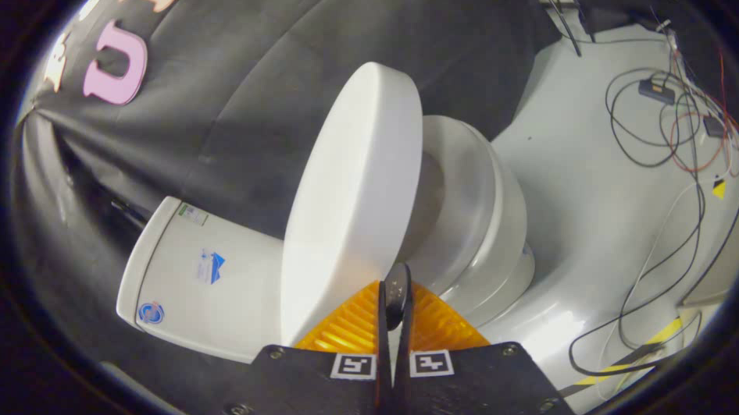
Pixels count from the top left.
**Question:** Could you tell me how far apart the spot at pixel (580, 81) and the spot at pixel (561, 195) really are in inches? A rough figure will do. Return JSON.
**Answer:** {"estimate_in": 18}

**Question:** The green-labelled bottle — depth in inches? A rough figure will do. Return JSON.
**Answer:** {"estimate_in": null}

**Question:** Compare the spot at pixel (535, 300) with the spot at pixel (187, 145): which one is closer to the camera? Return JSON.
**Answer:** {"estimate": "spot at pixel (535, 300)"}

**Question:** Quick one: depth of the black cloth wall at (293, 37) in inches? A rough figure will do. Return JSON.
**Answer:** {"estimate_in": 18}

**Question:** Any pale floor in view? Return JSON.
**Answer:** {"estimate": true}

